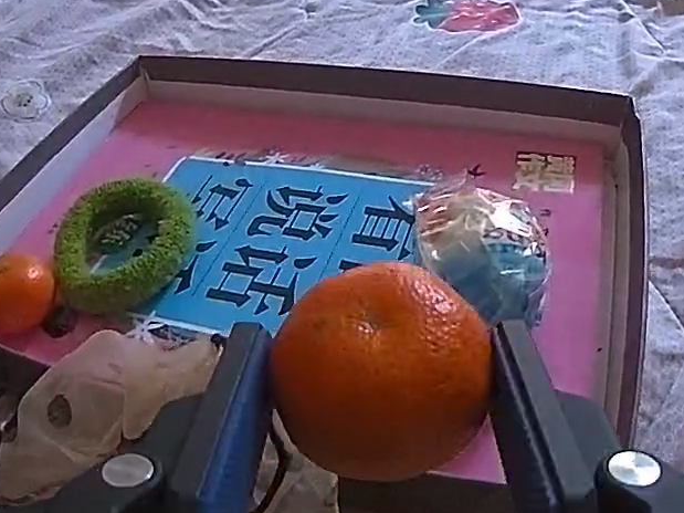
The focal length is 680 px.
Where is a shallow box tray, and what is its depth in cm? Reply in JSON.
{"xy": [634, 234], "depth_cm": 26.3}
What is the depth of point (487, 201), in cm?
24.3
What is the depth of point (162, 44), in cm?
47.5
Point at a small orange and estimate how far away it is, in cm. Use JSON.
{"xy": [14, 292], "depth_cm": 25.4}
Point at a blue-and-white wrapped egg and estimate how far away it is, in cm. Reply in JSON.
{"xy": [491, 244], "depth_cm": 22.6}
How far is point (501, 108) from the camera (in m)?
0.36
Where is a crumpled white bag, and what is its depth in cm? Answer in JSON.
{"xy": [104, 401], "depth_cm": 16.2}
